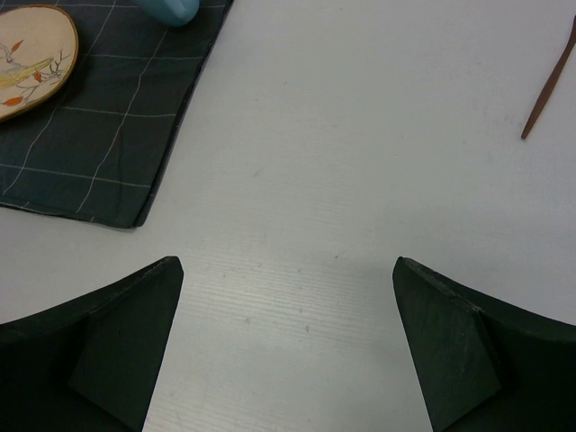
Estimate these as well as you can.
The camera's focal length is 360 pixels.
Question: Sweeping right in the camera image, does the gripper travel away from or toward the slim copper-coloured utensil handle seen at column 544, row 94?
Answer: Toward.

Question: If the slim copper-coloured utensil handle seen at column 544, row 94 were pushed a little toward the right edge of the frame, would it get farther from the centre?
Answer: Yes.

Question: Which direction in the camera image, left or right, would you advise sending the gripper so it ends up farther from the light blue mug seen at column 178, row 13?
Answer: Right.

